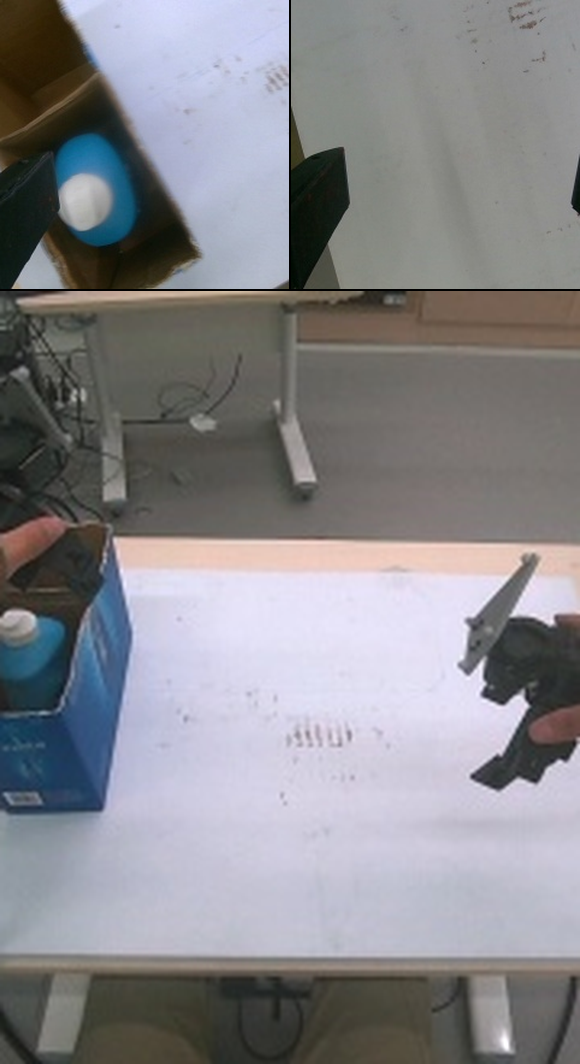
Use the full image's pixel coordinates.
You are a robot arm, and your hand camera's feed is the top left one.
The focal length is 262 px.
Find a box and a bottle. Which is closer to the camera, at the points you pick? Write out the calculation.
Box: pixel (13, 66), depth ≈ 28.3 cm
Bottle: pixel (104, 161), depth ≈ 18.4 cm
Compare the depths: 18.4 < 28.3
Answer: bottle
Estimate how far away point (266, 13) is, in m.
0.361
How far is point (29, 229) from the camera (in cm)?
7.7
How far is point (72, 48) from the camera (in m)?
0.312
